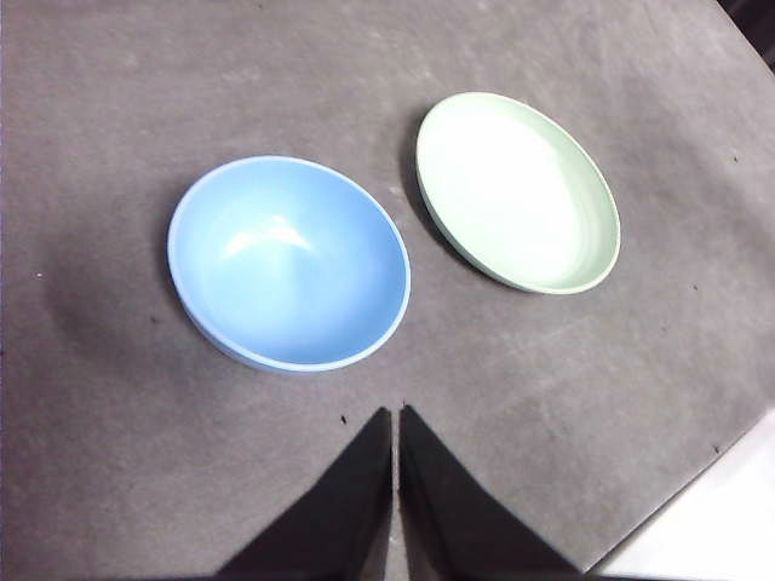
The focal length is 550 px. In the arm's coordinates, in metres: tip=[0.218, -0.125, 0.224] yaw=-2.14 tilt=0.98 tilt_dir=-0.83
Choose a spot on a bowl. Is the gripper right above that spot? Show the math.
Bowl: pixel (288, 260)
Where the gripper would land: (256, 551)
Error right in the image ≈ -0.005 m (as if seen from straight overhead; perspective puts the point's pixel right of the landing spot)
Error up in the image ≈ 0.170 m
Image right, in the arm's axes = (cos(yaw), sin(yaw)) = (cos(-2.14), sin(-2.14)) = (-0.539, -0.842)
Image up, in the arm's axes = (-sin(yaw), cos(yaw)) = (0.842, -0.539)
Move = error right * image right + error up * image up = -0.005 * (-0.539, -0.842) + 0.170 * (0.842, -0.539) = (0.146, -0.087) m
Target = tip + move = (0.218, -0.125) + (0.146, -0.087) = (0.364, -0.212) m
Length of the move = sqrt(0.146^2 + (-0.087)^2) = 0.170 m
Lined up (within 0.02 m)? 0.170 >= 0.02, so no
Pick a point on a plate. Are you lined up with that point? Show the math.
Plate: pixel (516, 190)
Where the gripper would land: (256, 551)
Error right in the image ≈ 0.187 m
Error up in the image ≈ 0.301 m
Image right, in the arm's axes = (cos(yaw), sin(yaw)) = (cos(-2.14), sin(-2.14)) = (-0.539, -0.842)
Image up, in the arm's axes = (-sin(yaw), cos(yaw)) = (0.842, -0.539)
Move = error right * image right + error up * image up = 0.187 * (-0.539, -0.842) + 0.301 * (0.842, -0.539) = (0.153, -0.320) m
Target = tip + move = (0.218, -0.125) + (0.153, -0.320) = (0.371, -0.445) m
Length of the move = sqrt(0.153^2 + (-0.320)^2) = 0.355 m
Lined up (within 0.02 m)? 0.355 >= 0.02, so no
